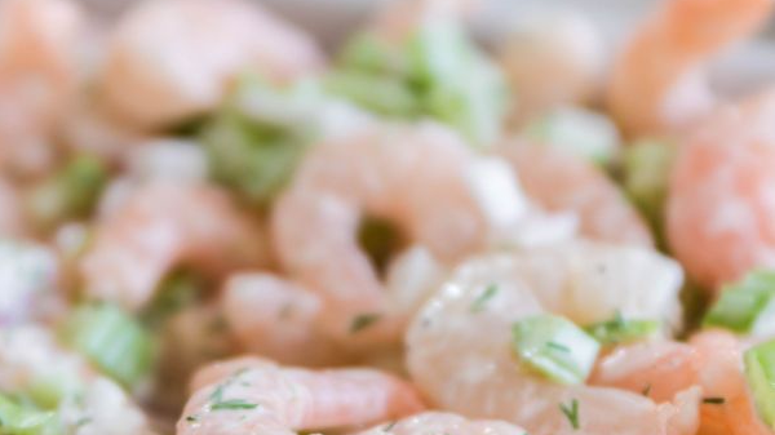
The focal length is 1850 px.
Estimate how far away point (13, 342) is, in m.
0.31
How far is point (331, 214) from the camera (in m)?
0.32
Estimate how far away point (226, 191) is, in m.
0.36
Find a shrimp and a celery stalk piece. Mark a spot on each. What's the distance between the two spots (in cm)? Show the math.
Shrimp: pixel (528, 399), depth ≈ 27.3 cm
Celery stalk piece: pixel (0, 434), depth ≈ 28.6 cm
Gap in the image plane ≈ 8.0 cm
Depth gap = 28.6 − 27.3 = 1.3 cm
Total distance = √(gap in the image plane² + depth gap²) = √(8.0² + 1.3²) = 8.1 cm
